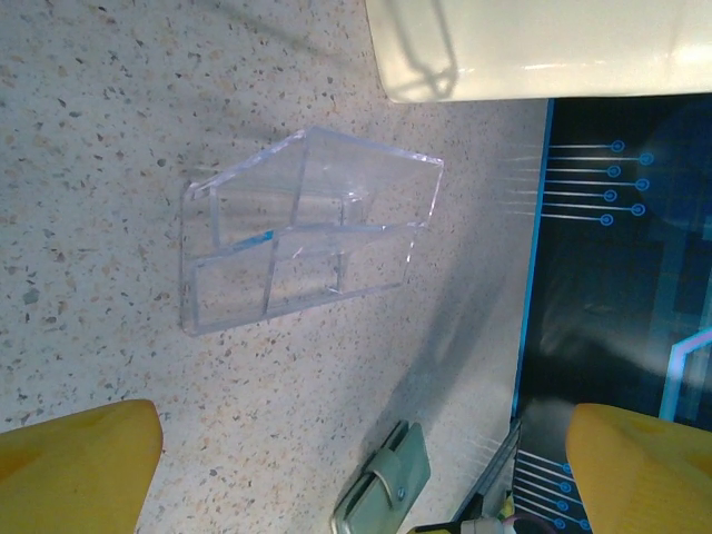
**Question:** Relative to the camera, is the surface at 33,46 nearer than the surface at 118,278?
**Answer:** yes

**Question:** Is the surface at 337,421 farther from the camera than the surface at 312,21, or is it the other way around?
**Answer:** the surface at 337,421

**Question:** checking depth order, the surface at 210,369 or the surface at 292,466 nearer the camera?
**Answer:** the surface at 210,369

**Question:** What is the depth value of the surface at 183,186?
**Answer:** about 17.0 cm

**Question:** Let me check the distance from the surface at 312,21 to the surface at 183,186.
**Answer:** about 11.1 cm

